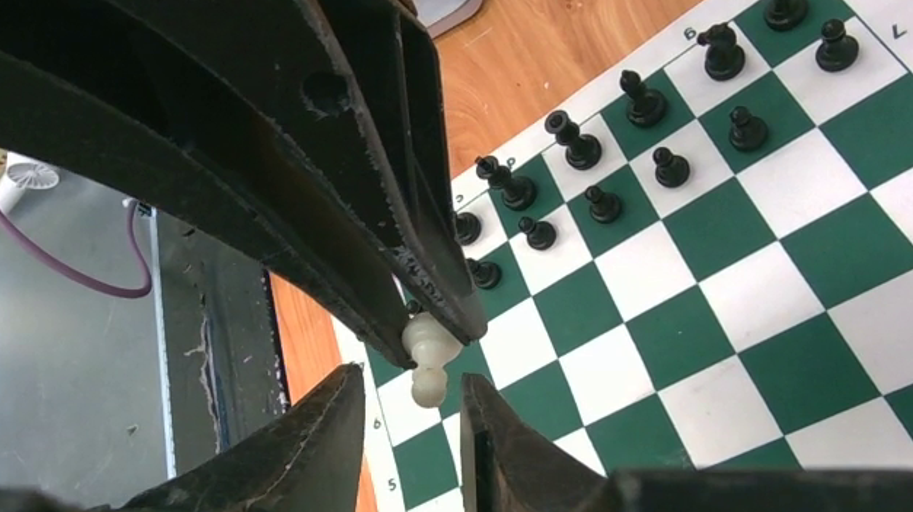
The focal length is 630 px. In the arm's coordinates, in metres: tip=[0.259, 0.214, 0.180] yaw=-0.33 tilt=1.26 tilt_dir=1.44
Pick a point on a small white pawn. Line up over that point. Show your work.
Small white pawn: pixel (430, 342)
Going straight down, the gripper lands at: (622, 445)
Gap right in the picture ~ 0.002 m
Gap up in the picture ~ 0.010 m
Picture right, in the arm's axes = (cos(yaw), sin(yaw)) = (cos(-0.33), sin(-0.33)) = (0.946, -0.324)
Picture up, in the arm's axes = (-sin(yaw), cos(yaw)) = (0.324, 0.946)
Move = gap right * picture right + gap up * picture up = 0.002 * (0.946, -0.324) + 0.010 * (0.324, 0.946) = (0.005, 0.009) m
Goal = tip + move = (0.259, 0.214) + (0.005, 0.009) = (0.264, 0.223) m
Length of the move = sqrt(0.005**2 + 0.009**2) = 0.010 m
Lined up already (within 0.02 m)? 0.010 < 0.02, so yes
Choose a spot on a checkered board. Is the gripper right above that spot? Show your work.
Checkered board: pixel (798, 320)
Going straight down, the gripper lands at: (622, 445)
Gap right in the picture ~ 0.078 m
Gap up in the picture ~ 0.045 m
Picture right, in the arm's axes = (cos(yaw), sin(yaw)) = (cos(-0.33), sin(-0.33)) = (0.946, -0.324)
Picture up, in the arm's axes = (-sin(yaw), cos(yaw)) = (0.324, 0.946)
Move = gap right * picture right + gap up * picture up = 0.078 * (0.946, -0.324) + 0.045 * (0.324, 0.946) = (0.088, 0.017) m
Goal = tip + move = (0.259, 0.214) + (0.088, 0.017) = (0.347, 0.231) m
Length of the move = sqrt(0.088**2 + 0.017**2) = 0.090 m
Lined up (within 0.02 m)? 0.090 >= 0.02, so no
